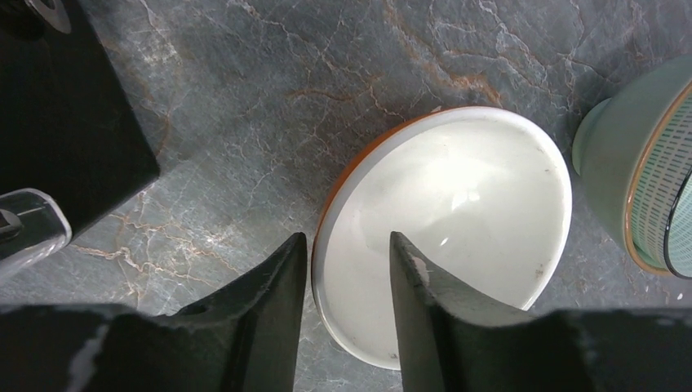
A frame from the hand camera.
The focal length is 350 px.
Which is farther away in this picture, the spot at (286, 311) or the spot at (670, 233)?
The spot at (670, 233).
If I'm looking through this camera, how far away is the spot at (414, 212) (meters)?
0.168 meters.
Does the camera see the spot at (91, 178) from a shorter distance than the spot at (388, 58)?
Yes.
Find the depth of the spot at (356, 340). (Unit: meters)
0.141 meters.
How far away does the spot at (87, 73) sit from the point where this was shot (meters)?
0.117 meters.
